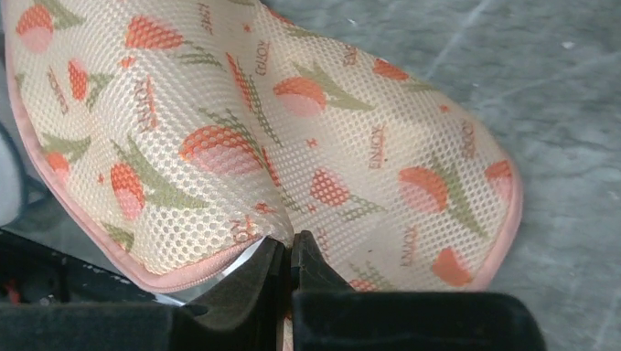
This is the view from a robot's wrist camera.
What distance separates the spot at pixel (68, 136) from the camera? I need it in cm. approx. 18.2 centimeters
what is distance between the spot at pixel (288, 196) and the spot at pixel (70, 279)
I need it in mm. approx. 304 millimeters
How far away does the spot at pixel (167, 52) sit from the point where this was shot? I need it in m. approx. 0.166 meters
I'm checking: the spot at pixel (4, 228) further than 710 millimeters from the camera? no
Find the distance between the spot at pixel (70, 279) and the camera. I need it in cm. approx. 38.1 centimeters
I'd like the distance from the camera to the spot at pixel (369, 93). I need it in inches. approx. 8.4 inches
